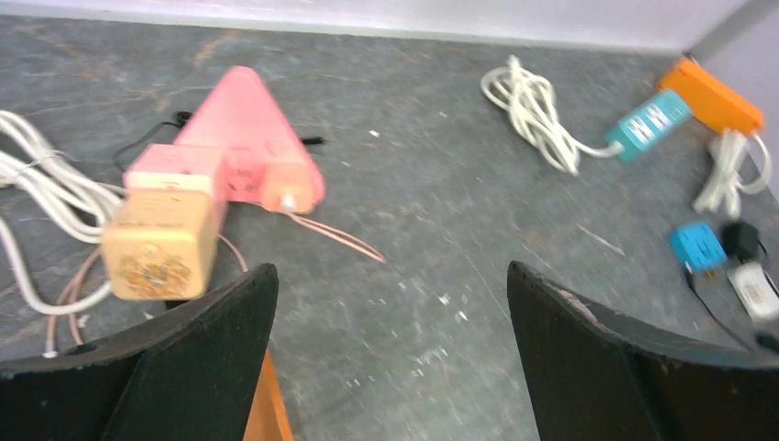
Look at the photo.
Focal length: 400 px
Operator: sideways move needed to align with the pink charger at [171, 167]? (Unit: centimetres) Digits only. Count right as positive.
Robot: -16.5
Operator: Robot self-check: advance 20 centimetres in gripper direction; still short of the pink charger at [171, 167]? Write 1 for yes and 0 for no.
Robot: 0
